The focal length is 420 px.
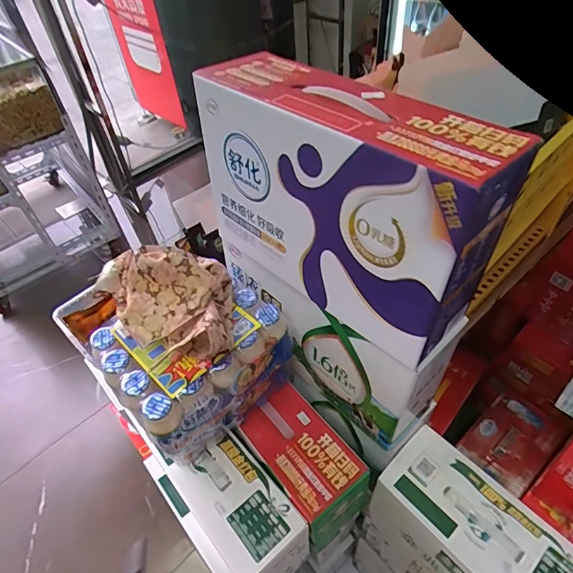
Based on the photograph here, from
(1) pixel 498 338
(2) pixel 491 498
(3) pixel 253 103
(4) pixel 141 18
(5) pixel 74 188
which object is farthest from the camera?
(5) pixel 74 188

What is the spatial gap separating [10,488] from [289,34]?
7.651 feet

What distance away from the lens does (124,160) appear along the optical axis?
76.97 inches

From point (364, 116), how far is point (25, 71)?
123.2cm

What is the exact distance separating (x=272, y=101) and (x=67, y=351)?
145.1 centimetres

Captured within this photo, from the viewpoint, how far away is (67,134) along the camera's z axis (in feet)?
4.52

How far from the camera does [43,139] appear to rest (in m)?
1.34

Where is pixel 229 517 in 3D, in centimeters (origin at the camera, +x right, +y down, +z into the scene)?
(-7.4, 30.1, 54.4)

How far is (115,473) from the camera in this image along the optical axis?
1281mm

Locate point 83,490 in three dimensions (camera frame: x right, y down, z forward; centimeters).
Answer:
(-61.3, 61.5, 125.6)

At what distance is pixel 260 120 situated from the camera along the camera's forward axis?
0.39m

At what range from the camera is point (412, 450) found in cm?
61.4

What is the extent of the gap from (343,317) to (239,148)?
219 mm

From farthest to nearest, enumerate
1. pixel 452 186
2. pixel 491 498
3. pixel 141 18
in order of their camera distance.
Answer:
pixel 141 18 → pixel 491 498 → pixel 452 186

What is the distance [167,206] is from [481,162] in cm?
232.3

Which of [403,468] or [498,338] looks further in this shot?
[498,338]

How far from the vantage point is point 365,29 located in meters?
2.13

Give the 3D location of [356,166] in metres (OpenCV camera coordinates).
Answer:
(0.058, -0.099, 0.343)

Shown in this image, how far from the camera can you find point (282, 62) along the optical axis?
456 millimetres

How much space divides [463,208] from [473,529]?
1.525 ft

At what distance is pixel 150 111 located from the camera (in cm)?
240.4

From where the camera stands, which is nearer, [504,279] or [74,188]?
[504,279]
